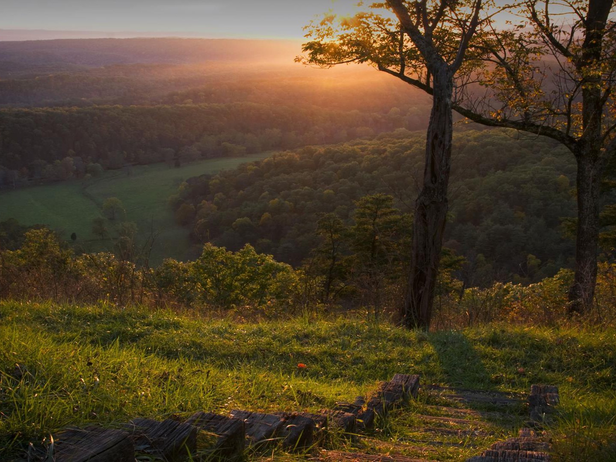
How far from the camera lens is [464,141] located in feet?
170

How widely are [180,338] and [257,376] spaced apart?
76.8 inches

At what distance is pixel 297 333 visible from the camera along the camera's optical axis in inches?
229

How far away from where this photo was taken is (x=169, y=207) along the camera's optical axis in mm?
76836

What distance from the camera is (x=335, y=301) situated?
21203 millimetres

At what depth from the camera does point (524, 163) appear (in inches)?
2051

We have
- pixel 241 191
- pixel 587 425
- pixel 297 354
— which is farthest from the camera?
pixel 241 191

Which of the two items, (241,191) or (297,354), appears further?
(241,191)

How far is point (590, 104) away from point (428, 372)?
7.61m

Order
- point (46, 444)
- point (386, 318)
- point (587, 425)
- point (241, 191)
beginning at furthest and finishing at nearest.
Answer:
point (241, 191) → point (386, 318) → point (587, 425) → point (46, 444)

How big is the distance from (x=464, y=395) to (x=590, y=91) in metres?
7.95

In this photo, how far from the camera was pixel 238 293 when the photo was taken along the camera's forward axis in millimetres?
26530

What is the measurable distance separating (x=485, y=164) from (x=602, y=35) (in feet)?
152

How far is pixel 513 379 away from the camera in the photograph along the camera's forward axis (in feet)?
16.2

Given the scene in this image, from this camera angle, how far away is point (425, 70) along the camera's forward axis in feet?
32.1

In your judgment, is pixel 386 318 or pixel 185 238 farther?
pixel 185 238

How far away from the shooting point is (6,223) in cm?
4867

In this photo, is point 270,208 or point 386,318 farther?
point 270,208

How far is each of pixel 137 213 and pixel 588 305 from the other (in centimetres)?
7391

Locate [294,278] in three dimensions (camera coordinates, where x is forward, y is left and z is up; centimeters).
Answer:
(2704, 73, -251)

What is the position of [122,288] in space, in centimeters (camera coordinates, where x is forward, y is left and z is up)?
(795, 291, -91)

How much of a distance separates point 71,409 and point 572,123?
1074 cm

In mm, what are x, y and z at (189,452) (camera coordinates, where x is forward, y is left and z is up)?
(2080, 484, -905)
